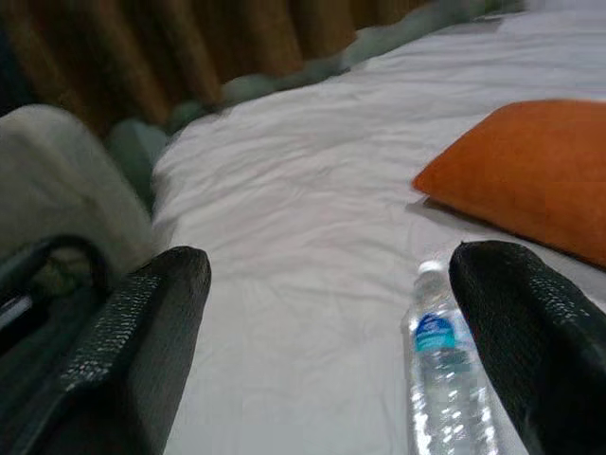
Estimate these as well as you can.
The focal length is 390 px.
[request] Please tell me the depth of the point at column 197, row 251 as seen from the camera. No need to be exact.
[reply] 97 millimeters
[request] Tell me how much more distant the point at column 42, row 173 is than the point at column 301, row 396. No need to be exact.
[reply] 151 millimeters
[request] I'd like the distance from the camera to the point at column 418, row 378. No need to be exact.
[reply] 366 millimeters
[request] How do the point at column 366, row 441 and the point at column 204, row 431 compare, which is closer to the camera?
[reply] the point at column 366, row 441
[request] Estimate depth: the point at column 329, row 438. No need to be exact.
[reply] 349 millimeters
